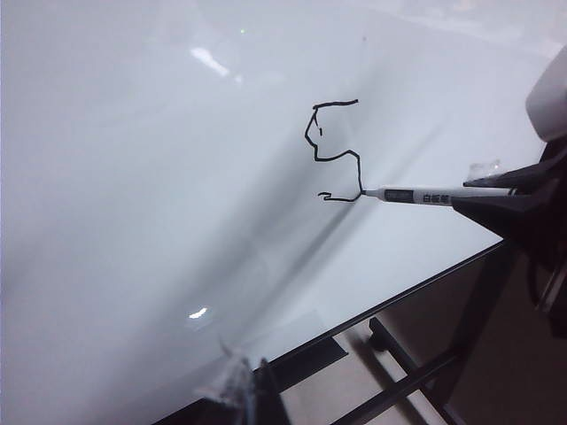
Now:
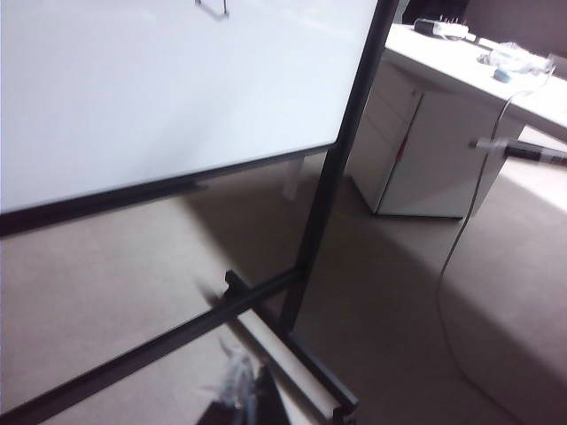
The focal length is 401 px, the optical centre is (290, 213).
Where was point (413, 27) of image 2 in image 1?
out of view
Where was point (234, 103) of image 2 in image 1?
[375, 259]
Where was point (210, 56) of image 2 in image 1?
[345, 235]
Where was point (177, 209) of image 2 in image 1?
hidden
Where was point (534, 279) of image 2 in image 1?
out of view
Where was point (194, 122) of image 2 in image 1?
[330, 292]
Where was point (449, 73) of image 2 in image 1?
out of view
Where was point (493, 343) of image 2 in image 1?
out of view
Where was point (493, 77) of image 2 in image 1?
out of view
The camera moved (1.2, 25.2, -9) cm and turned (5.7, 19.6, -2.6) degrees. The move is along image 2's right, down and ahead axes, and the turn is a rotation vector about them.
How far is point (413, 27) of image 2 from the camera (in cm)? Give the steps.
Match in image 1: out of view, so can't triangulate
Estimated depth ≈ 166.5 cm
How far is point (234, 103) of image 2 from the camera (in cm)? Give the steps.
Match in image 1: (375, 259)
Lens distortion: small
With the camera's turn undone = (375, 259) rotated by (-5.7, -19.6, 2.6) degrees = (233, 300)
Disparity in y = 300 - 103 = 197 px
Pixels from centre = 300 - 213 = 87 px
Depth = (focal length · move down - pixels from centre · move ahead) / disparity = (401 · 25.2 - 87 · (-9)) / 197 = (10105.2 - (-783)) / 197 = 10888.2 / 197 = 55.3 cm
